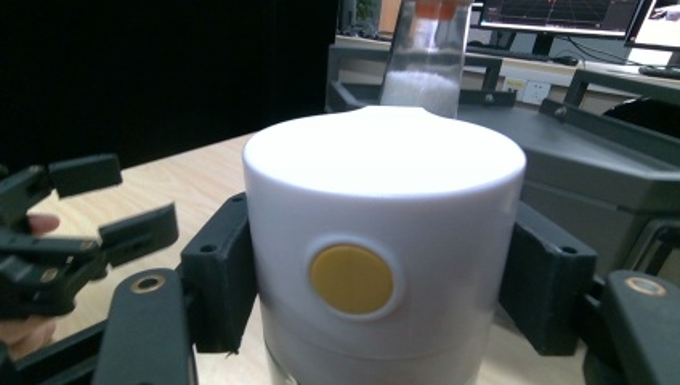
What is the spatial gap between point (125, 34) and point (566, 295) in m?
1.402

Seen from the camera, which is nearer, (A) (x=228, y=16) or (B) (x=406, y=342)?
(B) (x=406, y=342)

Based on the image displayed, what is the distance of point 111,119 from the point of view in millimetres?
1158

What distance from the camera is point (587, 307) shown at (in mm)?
69

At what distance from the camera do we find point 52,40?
3.122 feet

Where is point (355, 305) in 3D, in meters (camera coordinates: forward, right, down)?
(0.066, 0.003, 0.021)

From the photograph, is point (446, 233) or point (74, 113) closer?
point (446, 233)

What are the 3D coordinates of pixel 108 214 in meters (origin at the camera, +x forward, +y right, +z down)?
(0.361, -0.240, 0.022)

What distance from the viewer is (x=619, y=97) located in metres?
1.294

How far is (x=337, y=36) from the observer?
1889 mm

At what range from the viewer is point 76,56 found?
3.333 feet

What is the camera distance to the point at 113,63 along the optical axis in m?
1.115

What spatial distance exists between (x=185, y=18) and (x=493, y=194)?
5.048ft

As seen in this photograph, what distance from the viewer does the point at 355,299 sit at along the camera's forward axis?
6.5cm

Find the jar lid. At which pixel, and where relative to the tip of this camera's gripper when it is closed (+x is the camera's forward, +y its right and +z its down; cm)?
[385,199], offset (-5.5, -0.1, -0.5)

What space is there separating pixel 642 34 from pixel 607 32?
130 millimetres

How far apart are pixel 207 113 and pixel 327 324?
1.597m

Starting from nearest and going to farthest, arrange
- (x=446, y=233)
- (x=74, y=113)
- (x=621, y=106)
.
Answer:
(x=446, y=233) → (x=621, y=106) → (x=74, y=113)
